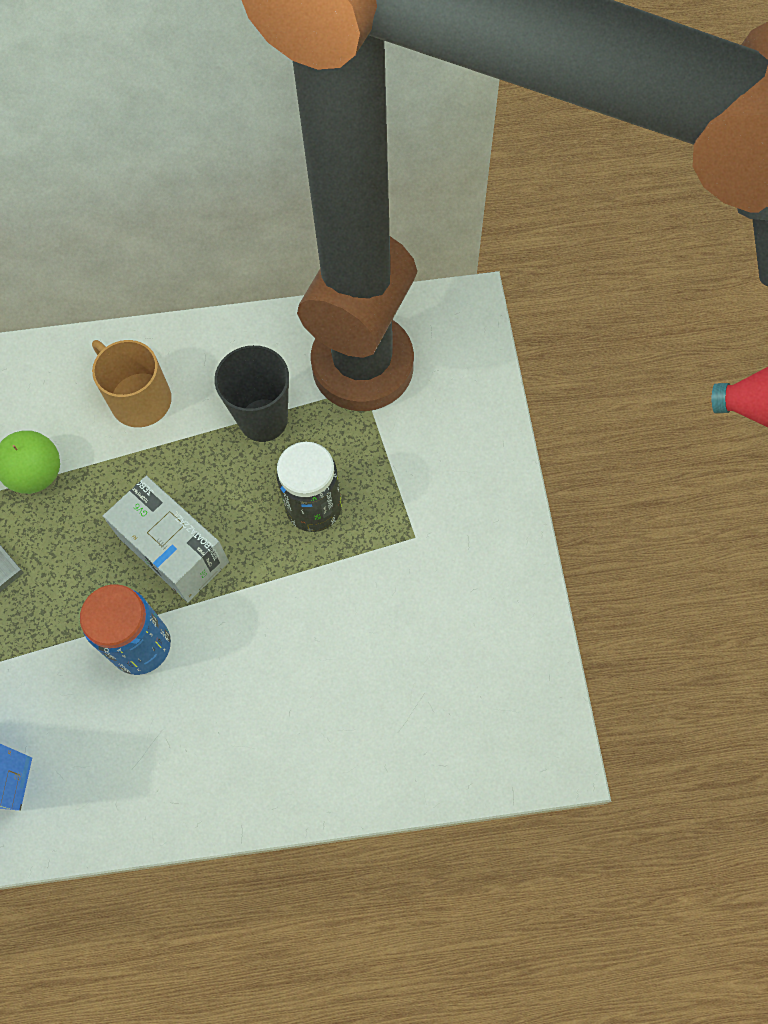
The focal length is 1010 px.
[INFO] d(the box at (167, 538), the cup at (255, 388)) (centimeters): 24
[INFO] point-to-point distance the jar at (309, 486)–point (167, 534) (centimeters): 18
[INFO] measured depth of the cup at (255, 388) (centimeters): 129
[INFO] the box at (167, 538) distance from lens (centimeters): 117
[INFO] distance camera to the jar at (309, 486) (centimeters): 114
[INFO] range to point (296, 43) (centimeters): 78
